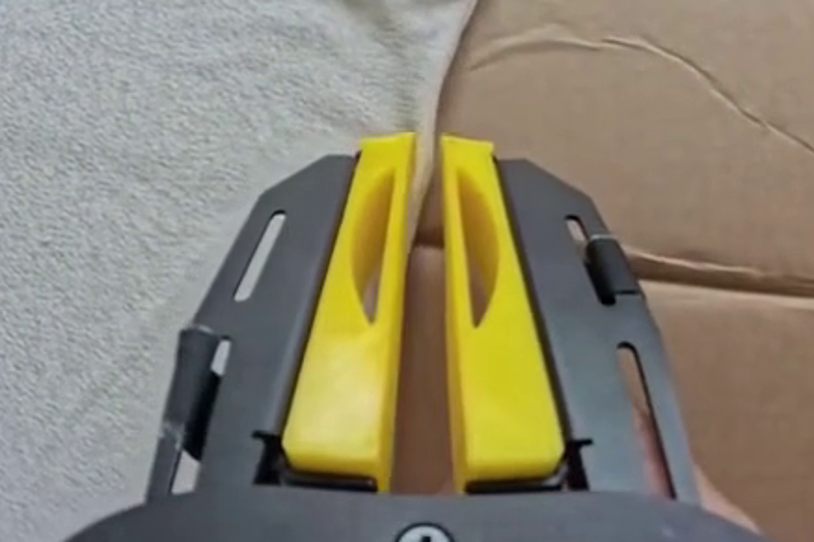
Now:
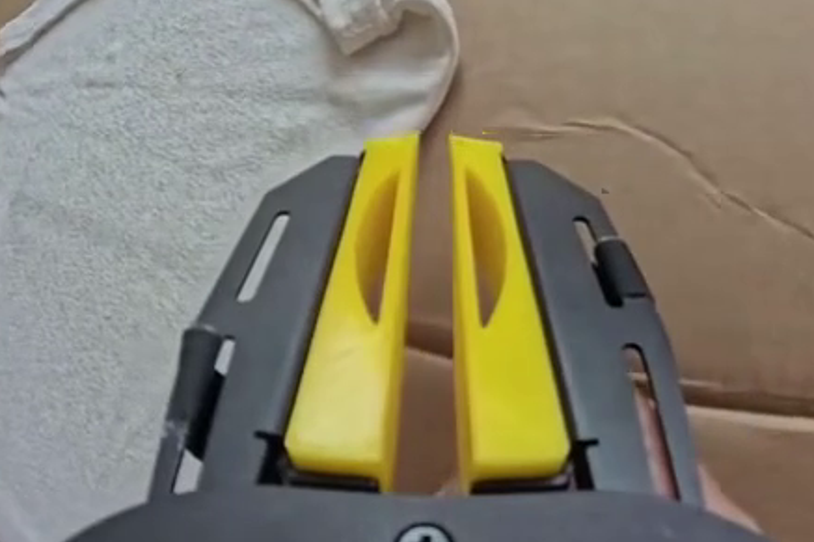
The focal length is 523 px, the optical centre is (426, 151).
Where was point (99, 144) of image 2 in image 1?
[33, 43]
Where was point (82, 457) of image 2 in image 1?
[14, 424]
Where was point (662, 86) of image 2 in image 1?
[680, 18]
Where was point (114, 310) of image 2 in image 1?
[57, 233]
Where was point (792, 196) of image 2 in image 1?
[793, 117]
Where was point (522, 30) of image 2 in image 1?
out of view
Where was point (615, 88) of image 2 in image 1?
[640, 15]
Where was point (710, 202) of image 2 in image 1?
[731, 116]
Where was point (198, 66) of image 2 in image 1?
out of view
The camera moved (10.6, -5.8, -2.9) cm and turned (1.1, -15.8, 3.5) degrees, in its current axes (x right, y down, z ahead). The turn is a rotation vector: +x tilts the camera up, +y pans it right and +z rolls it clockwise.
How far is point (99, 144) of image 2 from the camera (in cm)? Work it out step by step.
Same point in image 1: (33, 43)
Lens distortion: too large to triangulate
Depth by eye ≈ 46.4 cm
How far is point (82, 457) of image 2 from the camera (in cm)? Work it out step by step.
Same point in image 1: (14, 424)
Lens distortion: too large to triangulate
Depth by eye ≈ 32.9 cm
